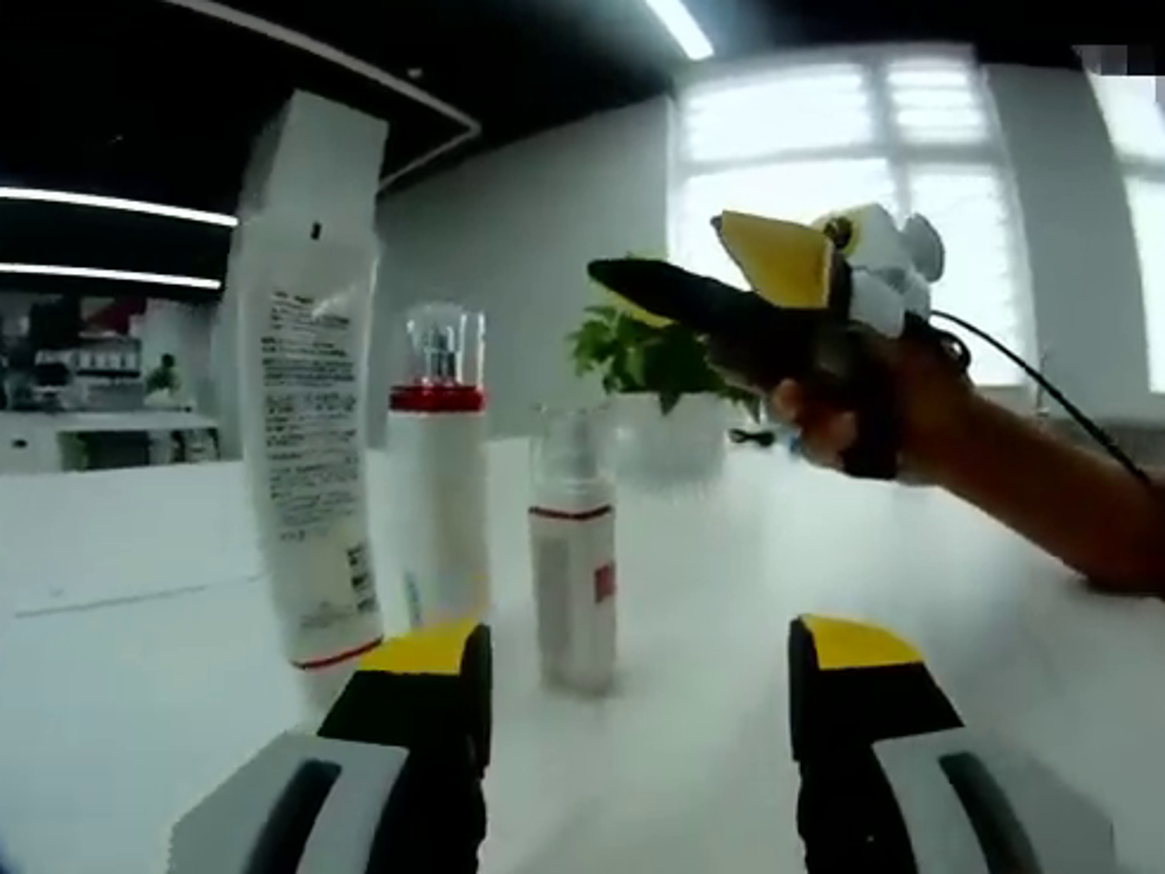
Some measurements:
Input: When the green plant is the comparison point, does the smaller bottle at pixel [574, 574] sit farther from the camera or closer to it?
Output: Closer.
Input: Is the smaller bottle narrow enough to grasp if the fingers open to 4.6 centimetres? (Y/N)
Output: Y.
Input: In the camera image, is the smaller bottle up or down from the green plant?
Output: Down.
